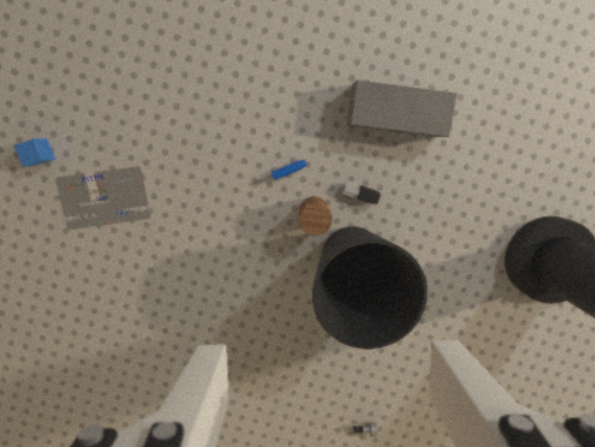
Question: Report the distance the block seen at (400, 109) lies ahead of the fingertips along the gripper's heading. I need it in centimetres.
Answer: Around 25.7 cm

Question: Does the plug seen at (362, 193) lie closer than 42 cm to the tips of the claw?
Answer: Yes

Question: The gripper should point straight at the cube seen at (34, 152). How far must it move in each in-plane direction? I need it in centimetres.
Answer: 25.7 cm to the left, 6.0 cm up

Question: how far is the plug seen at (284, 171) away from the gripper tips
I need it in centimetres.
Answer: Around 28.7 cm

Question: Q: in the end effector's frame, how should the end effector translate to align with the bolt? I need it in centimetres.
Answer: 6.5 cm to the right, 24.6 cm down

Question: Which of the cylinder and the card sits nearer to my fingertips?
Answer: The cylinder

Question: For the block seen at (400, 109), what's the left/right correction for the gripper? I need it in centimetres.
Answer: 8.2 cm to the right

